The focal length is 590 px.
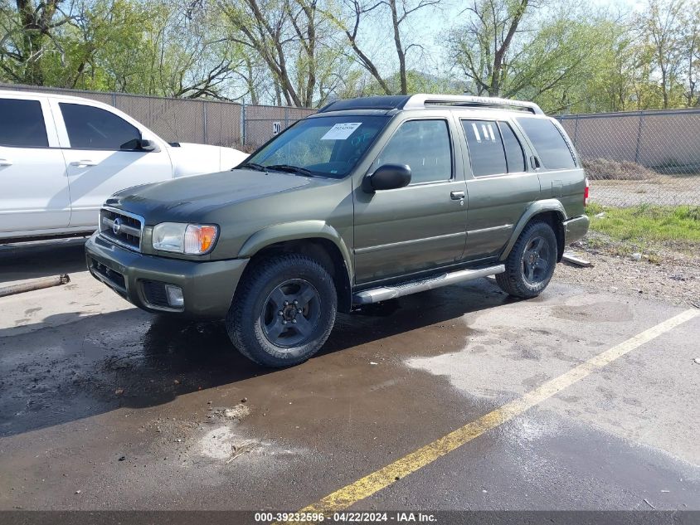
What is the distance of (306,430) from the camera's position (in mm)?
3510

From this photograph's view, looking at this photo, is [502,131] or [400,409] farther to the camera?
[502,131]

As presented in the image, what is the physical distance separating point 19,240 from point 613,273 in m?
7.14

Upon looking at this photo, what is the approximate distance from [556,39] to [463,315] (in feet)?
80.8

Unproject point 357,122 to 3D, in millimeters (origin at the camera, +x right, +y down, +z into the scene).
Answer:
(60, -1195, 5070)

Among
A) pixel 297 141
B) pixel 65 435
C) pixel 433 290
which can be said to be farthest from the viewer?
pixel 433 290

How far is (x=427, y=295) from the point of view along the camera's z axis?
21.0 ft

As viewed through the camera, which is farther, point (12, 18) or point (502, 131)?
point (12, 18)

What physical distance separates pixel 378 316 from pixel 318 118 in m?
1.95

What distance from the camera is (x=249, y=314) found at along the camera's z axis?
160 inches

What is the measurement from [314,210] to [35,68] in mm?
25111

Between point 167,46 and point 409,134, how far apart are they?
27.2m

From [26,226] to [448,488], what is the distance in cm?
570

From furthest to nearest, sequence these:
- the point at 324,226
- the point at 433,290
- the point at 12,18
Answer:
the point at 12,18, the point at 433,290, the point at 324,226

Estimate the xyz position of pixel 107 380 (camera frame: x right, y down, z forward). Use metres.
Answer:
(-1.68, 0.81, 4.11)

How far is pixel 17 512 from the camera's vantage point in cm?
271

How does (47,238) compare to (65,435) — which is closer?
(65,435)

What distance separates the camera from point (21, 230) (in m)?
6.63

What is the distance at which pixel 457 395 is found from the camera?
13.2 ft

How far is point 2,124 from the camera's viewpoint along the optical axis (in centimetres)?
645

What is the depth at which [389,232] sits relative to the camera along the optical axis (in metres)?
4.70

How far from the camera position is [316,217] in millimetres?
4246

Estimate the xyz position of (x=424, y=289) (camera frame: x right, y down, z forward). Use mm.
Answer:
(630, 225, 5047)
